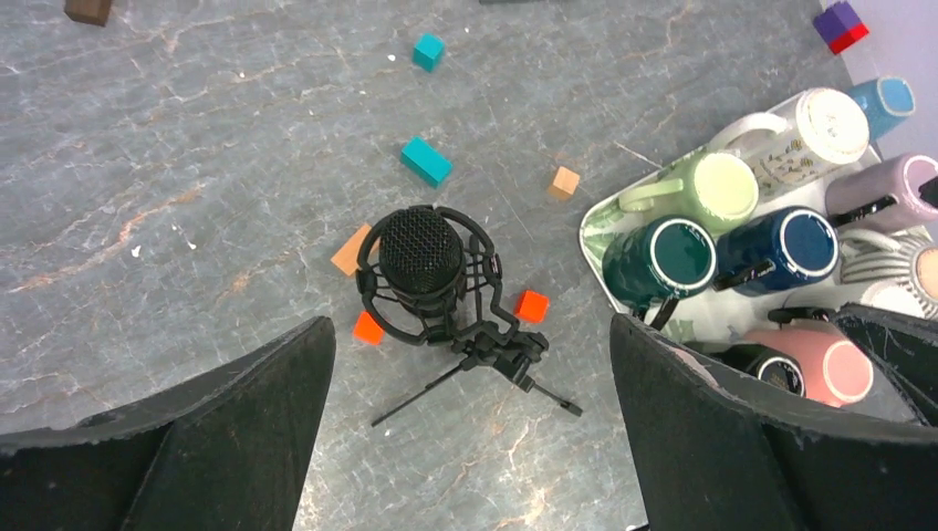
Input: To bring the dark green mug at 659,259 to the middle of the view, should the image content be dragged right or left?
Output: left
Input: A mislabeled point sits on the wooden block at 561,188 although it was supposed to mark the shiny dark blue mug at 777,253. Is the mistake an offset to the left or right?
Output: left
Input: Compared with the orange cube at 532,301, does the wooden block at 561,188 have more room between it and the photo's bottom edge?
Output: yes
Input: Measured horizontally, which is nearer the left border of the photo: the wooden block at 561,188 or the shiny dark blue mug at 777,253?
Output: the wooden block
